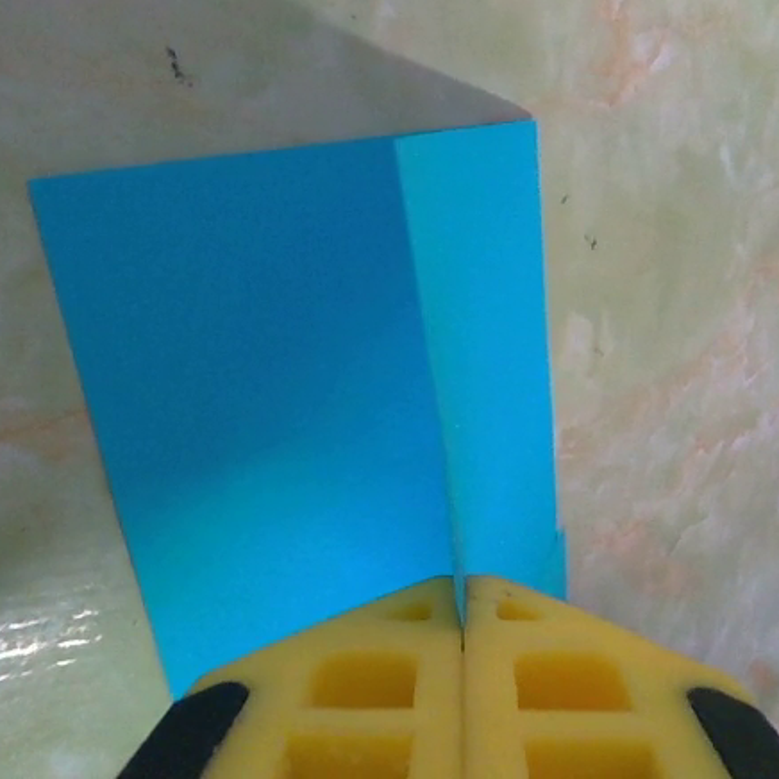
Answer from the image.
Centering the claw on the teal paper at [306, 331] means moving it 1 inch left and 1 inch up.
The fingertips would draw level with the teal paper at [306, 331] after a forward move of 1 inch.
